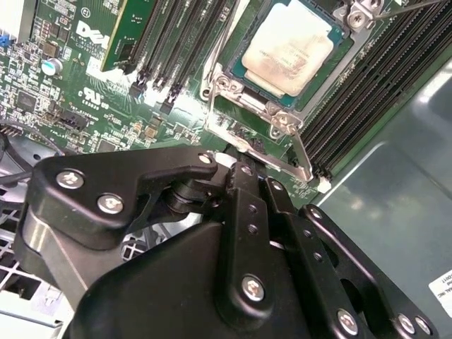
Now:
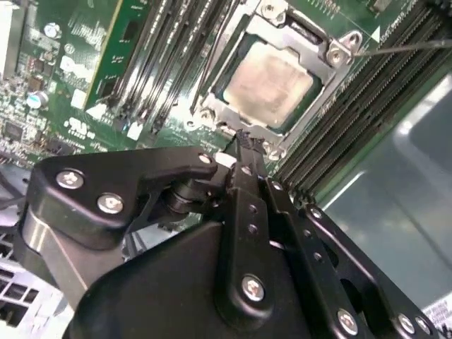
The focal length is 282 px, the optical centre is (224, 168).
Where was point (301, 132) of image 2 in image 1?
[319, 102]
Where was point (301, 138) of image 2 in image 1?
[318, 108]
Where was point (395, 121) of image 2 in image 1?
[414, 90]
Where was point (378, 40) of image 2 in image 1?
[400, 3]
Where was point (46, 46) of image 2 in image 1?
[62, 9]
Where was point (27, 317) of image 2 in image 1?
[40, 291]
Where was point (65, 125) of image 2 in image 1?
[79, 94]
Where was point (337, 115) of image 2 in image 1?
[355, 84]
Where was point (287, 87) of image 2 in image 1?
[307, 52]
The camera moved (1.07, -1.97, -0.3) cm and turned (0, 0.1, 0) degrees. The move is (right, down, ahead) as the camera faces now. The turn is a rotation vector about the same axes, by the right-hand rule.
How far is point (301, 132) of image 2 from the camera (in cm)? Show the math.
Same point in image 1: (319, 102)
Lens distortion: small
With the camera's turn undone = (319, 102) rotated by (0, -0.1, 0) degrees = (318, 102)
Disparity in y = 102 - 132 = -30 px
Pixels from centre = 102 - 168 = -66 px
Depth = (focal length * move down - pixels from centre * move ahead) / disparity = (282 * (-1.97) - (-66) * (-0.3)) / (-30) = (-555.54 - 19.8) / (-30) = -575.34 / (-30) = 19.2 cm
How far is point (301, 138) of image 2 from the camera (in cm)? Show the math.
Same point in image 1: (318, 108)
Lens distortion: small
With the camera's turn undone = (318, 108) rotated by (0, -0.1, 0) degrees = (317, 108)
Disparity in y = 108 - 138 = -30 px
Pixels from centre = 108 - 168 = -60 px
Depth = (focal length * move down - pixels from centre * move ahead) / disparity = (282 * (-1.97) - (-60) * (-0.3)) / (-30) = (-555.54 - 18) / (-30) = -573.54 / (-30) = 19.1 cm
